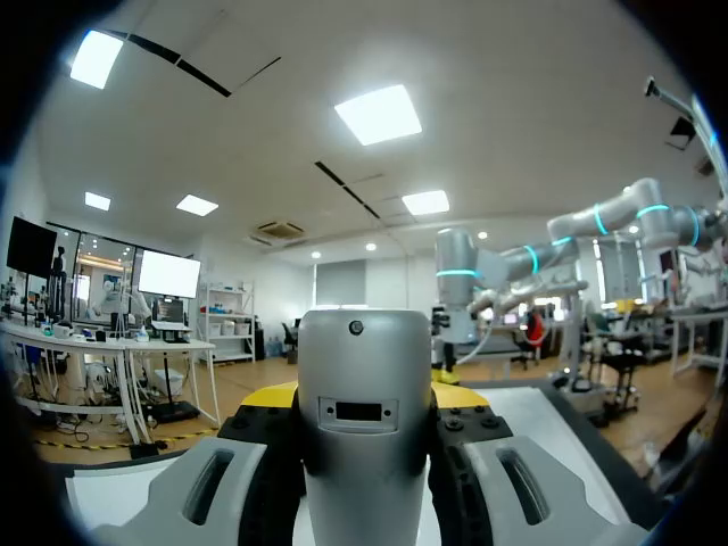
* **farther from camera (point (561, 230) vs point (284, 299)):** point (284, 299)
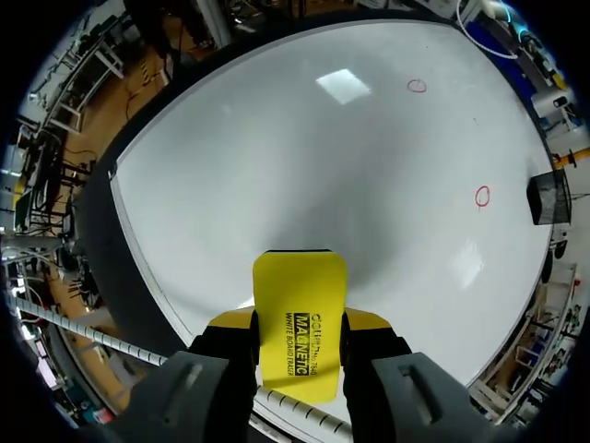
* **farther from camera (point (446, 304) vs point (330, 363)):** point (446, 304)
